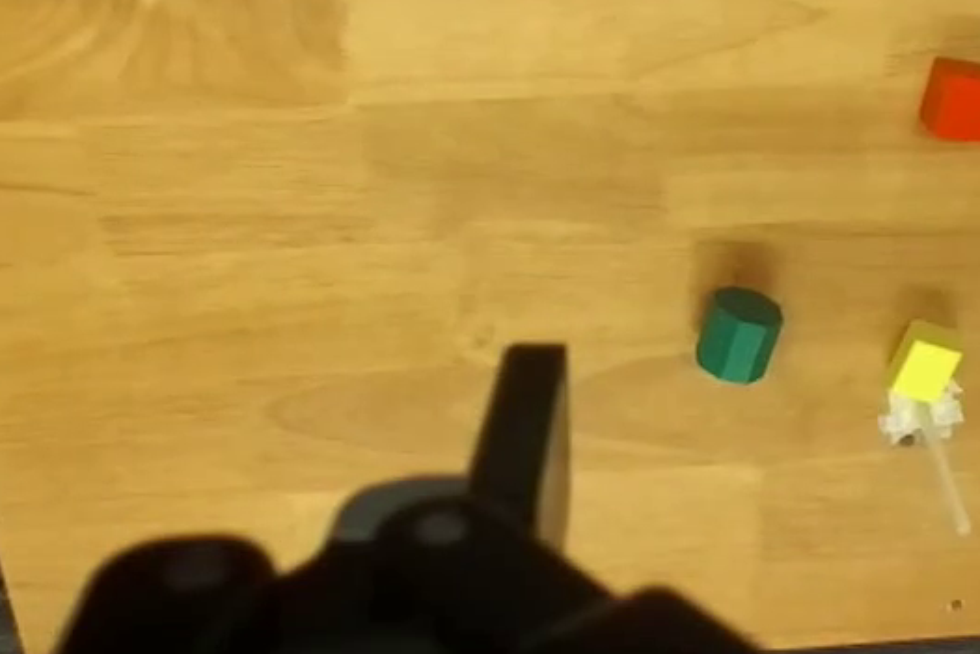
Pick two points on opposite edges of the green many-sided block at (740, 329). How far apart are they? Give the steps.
Actual size: about 4.9 cm
Edges: (727, 381), (750, 291)
Size in pixels = sqrt((750 - 727)^2 + (381 - 291)^2) = 93 px
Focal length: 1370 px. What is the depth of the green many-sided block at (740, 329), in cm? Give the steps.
Depth = focal length * actual size / size in pixels = 1370 * 4.9 / 93 = 72.2 cm
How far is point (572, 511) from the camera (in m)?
0.792
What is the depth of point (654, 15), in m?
0.668
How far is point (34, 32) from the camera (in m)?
0.642
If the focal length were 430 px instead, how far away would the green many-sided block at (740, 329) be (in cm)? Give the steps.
Depth = focal length * actual size / size in pixels = 430 * 4.9 / 93 = 22.7 cm
